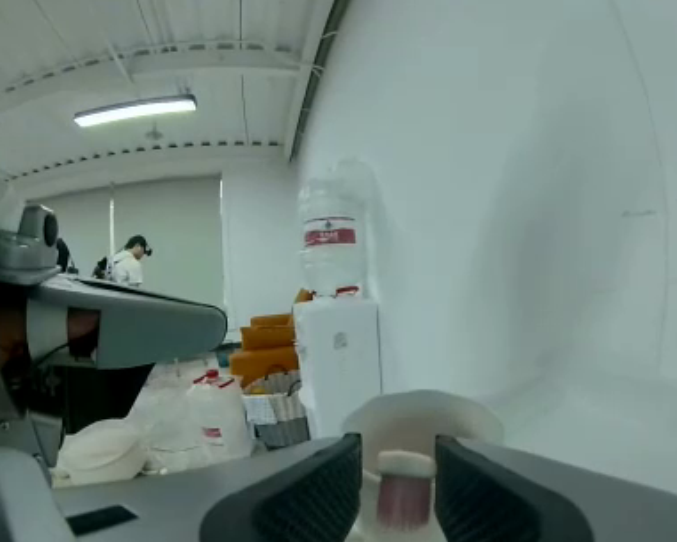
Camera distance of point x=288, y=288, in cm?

Roughly 397.2 centimetres from the viewpoint.

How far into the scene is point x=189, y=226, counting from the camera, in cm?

Point x=189, y=226 sits about 387.5 centimetres away.

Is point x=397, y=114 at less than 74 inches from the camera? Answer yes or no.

Yes

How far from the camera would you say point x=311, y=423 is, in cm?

About 103.7 centimetres from the camera.

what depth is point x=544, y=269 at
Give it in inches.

Looks like 13.0 inches.

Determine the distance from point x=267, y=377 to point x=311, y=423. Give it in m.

My estimate is 0.536 metres.

